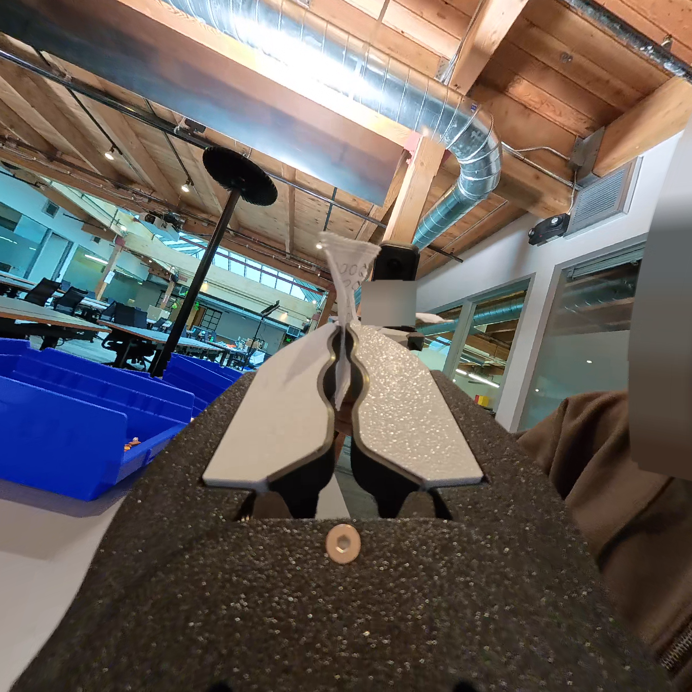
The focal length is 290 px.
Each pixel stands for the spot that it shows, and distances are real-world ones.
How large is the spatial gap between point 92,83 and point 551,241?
5291 mm

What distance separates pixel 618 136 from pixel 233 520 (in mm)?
3106

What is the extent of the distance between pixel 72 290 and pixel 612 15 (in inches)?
255.47

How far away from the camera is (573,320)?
2041 mm

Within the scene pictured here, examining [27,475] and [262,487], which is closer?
[262,487]

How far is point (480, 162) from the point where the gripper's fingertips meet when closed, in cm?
223.3

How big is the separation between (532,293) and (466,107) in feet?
4.804

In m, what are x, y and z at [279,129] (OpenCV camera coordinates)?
(-0.508, -1.641, 2.205)

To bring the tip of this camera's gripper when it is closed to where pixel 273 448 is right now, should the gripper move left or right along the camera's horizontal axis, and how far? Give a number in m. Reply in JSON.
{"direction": "left", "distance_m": 0.017}

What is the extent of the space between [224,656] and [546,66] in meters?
3.022

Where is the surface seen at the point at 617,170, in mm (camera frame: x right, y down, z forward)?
(1848, -1194, 1973)

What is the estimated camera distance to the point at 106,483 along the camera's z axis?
325mm

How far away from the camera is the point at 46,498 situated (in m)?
0.301

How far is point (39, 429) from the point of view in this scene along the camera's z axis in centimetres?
30.4

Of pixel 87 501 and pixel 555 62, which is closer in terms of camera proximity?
pixel 87 501

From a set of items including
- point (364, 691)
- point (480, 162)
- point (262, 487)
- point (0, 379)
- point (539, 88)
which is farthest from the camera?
point (539, 88)

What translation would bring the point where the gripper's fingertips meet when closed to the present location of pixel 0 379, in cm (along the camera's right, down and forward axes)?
(-35.3, 4.3, 15.3)

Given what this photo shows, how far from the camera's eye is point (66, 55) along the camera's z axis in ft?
6.398

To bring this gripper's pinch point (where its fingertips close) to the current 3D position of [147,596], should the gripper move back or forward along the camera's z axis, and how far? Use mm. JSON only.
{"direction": "back", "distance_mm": 100}

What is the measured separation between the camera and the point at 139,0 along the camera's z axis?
183.4 cm

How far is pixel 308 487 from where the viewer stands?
7.2 centimetres

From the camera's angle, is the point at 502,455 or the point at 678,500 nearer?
the point at 502,455

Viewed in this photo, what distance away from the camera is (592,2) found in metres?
1.231

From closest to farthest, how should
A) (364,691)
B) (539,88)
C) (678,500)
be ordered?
(364,691) < (678,500) < (539,88)

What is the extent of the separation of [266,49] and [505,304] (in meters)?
3.451

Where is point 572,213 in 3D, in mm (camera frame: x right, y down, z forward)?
(1737, -1012, 2223)

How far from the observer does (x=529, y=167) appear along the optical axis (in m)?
2.208
